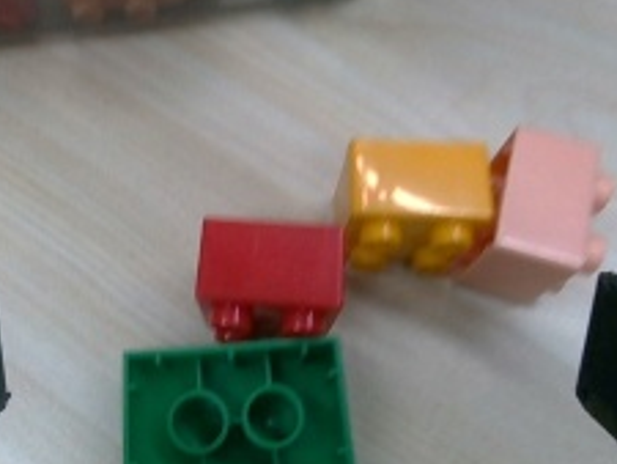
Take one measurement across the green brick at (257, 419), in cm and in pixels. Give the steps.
True size ≈ 4.8 cm
Edges: (124, 427), (345, 415)
Size in pixels = √((345 − 124)² + (427 − 415)²) = 221 px
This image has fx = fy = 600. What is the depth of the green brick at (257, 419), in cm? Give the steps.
Distance = focal length × true size ÷ size in pixels = 600 × 4.8 ÷ 221 = 13.0 cm
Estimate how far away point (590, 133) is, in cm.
17.3
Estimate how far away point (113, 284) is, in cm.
16.2
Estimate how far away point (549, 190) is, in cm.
13.4
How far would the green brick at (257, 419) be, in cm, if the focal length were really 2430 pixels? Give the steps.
Distance = focal length × true size ÷ size in pixels = 2430 × 4.8 ÷ 221 = 52.8 cm
